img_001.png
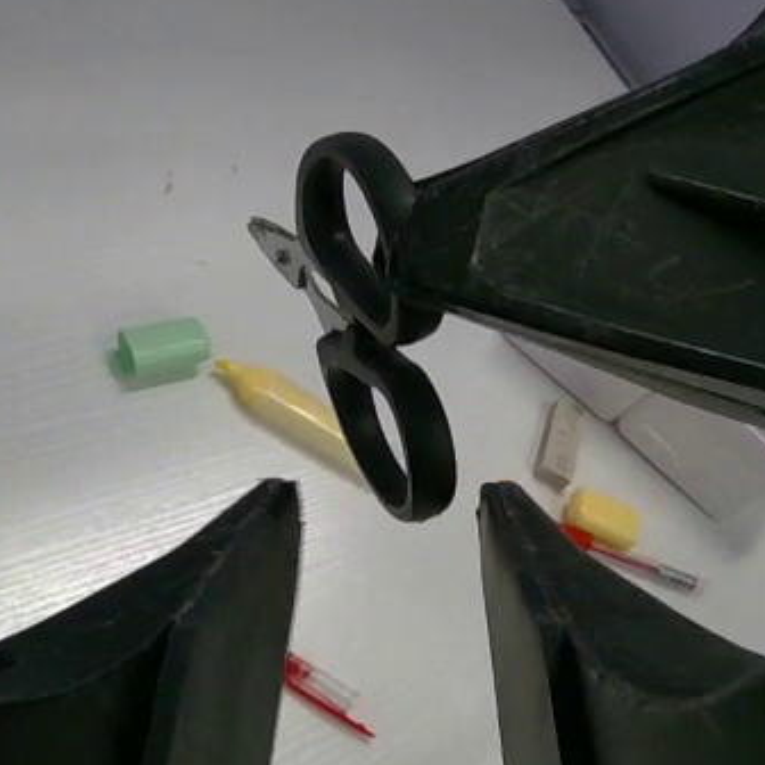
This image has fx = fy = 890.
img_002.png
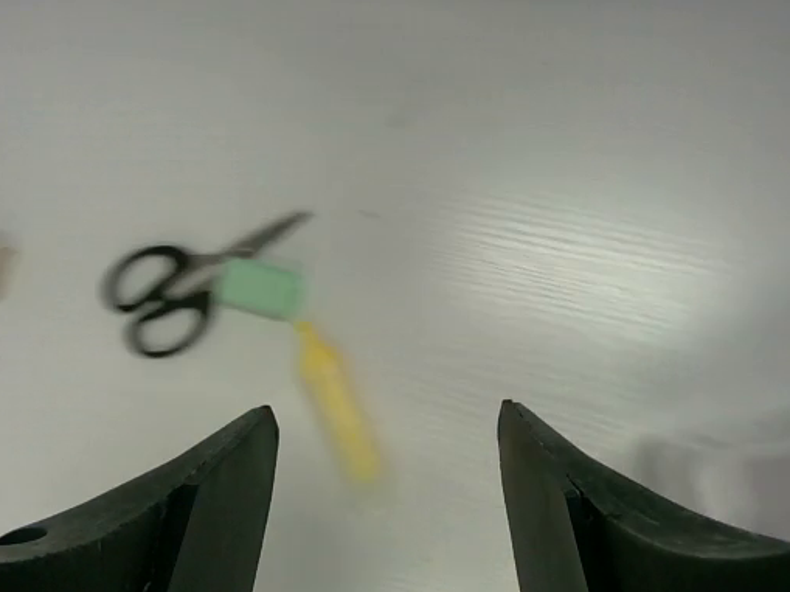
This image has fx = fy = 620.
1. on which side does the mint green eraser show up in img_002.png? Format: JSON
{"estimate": "left"}
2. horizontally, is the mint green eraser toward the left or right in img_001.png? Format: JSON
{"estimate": "left"}
